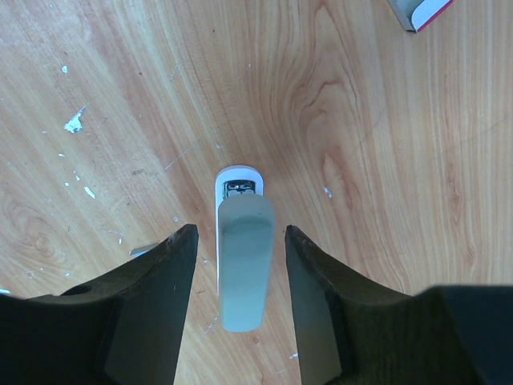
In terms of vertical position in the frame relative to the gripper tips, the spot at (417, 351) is further down.
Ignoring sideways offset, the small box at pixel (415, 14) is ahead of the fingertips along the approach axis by 0.094 m.
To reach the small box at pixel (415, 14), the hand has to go right.
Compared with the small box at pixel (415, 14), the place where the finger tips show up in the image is lower.
